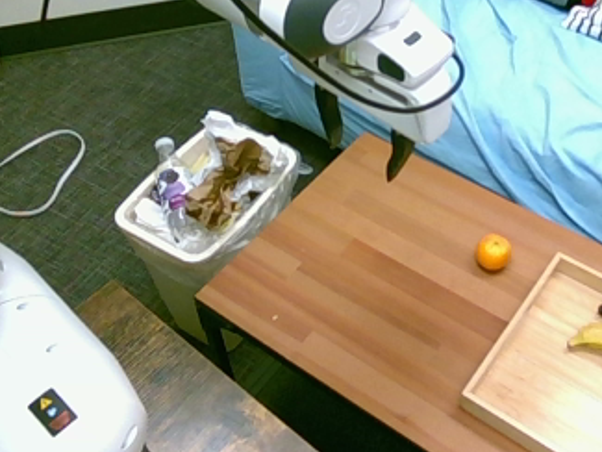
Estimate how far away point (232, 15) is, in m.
0.635
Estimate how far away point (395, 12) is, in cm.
69.0
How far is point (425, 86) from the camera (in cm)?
71.8
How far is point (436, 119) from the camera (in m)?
0.738
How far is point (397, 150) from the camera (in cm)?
81.7
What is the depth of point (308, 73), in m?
0.827
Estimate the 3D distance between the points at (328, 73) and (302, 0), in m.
0.219
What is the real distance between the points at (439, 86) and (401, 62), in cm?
5.2
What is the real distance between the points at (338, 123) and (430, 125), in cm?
16.7
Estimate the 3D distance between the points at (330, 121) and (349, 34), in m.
0.260
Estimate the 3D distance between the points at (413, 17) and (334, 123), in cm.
18.6
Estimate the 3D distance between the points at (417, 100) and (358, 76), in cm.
8.6
